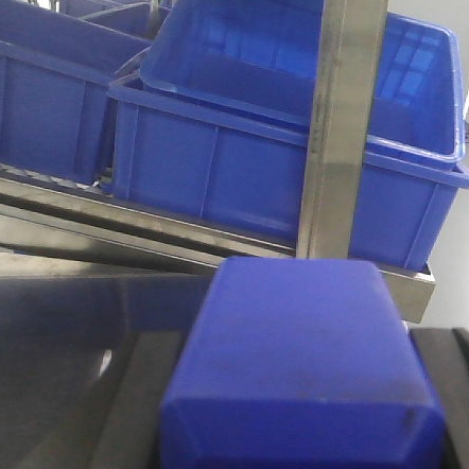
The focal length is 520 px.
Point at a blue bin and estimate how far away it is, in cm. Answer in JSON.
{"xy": [299, 393], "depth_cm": 7.4}
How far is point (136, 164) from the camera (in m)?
0.660
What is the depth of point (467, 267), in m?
2.463
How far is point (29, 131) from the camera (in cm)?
70.2
